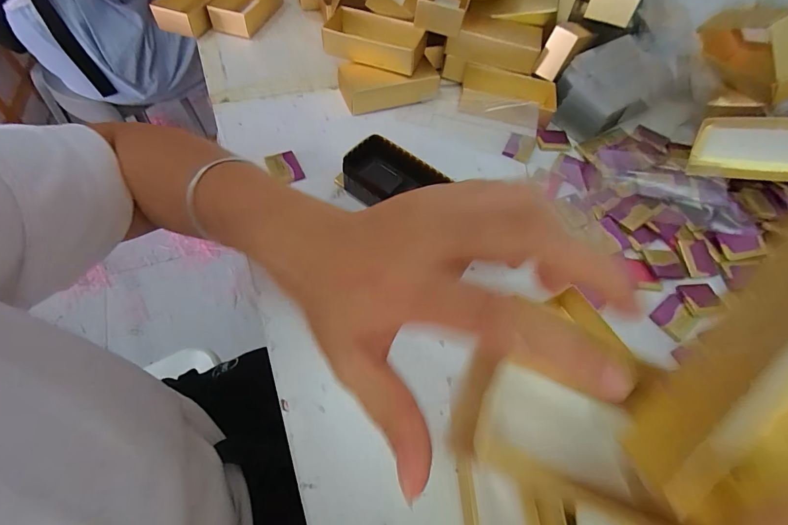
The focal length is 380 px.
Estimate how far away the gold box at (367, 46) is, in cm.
46.3
